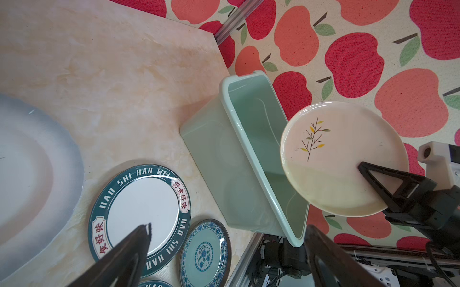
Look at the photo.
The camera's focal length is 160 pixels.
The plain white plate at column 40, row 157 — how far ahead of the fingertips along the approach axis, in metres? 0.125 metres
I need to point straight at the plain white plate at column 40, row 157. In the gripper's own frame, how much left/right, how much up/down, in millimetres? 255 millimetres left and 31 millimetres down
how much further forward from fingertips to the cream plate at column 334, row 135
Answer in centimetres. 23.0 centimetres
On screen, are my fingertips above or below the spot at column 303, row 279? above
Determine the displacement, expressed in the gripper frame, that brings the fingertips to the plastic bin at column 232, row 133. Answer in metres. 0.011 metres right, 0.043 metres down and 0.229 metres forward
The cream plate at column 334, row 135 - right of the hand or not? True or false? true
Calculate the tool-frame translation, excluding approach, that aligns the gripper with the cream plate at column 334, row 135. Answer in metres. 0.216 metres right and 0.050 metres down
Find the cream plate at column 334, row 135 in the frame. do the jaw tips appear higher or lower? lower
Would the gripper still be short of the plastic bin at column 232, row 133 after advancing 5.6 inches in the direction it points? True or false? true
